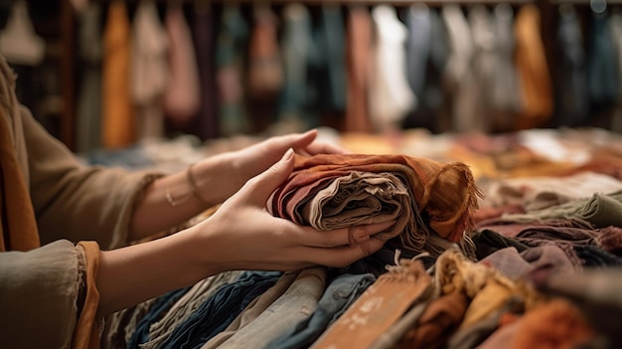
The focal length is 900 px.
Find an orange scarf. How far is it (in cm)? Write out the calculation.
Pixel: (422, 182)
Edges: (291, 176), (476, 202)
Size in the image = sqrt((476 - 291)^2 + (202 - 176)^2) = 187 px
Real size: about 16.9 cm
Depth = focal length * real size / size in the image = 900 * 16.9 / 187 = 81.3 cm
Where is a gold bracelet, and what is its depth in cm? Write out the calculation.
Pixel: (195, 187)
Edges: (187, 168), (205, 208)
Size in the image = sqrt((205 - 187)^2 + (208 - 168)^2) = 44 px
Real size: about 5.2 cm
Depth = focal length * real size / size in the image = 900 * 5.2 / 44 = 106.4 cm
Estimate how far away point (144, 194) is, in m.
1.071
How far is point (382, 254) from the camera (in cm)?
82.4
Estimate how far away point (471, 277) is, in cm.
72.5
